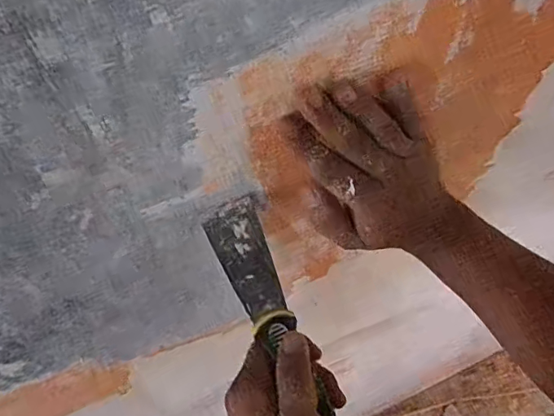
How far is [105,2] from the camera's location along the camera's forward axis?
7.96 inches

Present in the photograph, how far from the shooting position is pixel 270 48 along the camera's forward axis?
0.832 feet

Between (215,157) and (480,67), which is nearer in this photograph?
(215,157)

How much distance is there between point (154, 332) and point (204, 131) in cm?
24.3

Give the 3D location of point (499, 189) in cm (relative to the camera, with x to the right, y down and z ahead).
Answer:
(47.4, -4.0, 103.2)

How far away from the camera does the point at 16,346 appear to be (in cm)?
38.9

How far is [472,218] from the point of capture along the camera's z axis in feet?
1.27

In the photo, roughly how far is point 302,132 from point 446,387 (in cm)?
125.6

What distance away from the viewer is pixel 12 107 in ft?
0.74

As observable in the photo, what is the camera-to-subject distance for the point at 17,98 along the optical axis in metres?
0.22

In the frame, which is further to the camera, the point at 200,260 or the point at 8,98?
the point at 200,260

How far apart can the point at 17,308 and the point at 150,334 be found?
12.9cm

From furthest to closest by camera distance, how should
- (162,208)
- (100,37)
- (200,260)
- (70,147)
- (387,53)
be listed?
1. (200,260)
2. (162,208)
3. (387,53)
4. (70,147)
5. (100,37)

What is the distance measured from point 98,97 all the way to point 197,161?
0.247 feet

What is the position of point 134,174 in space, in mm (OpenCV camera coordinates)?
(-82, -19, 289)

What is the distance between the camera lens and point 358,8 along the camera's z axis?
0.25 metres

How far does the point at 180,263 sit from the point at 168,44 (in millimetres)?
190

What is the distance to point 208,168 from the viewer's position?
1.012ft

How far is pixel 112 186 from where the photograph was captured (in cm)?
29.2

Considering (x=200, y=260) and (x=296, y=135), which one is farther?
(x=200, y=260)

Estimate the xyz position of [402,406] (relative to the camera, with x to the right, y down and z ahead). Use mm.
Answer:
(353, 556, 1389)

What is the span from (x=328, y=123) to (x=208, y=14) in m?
0.10

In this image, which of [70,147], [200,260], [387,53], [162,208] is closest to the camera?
[70,147]
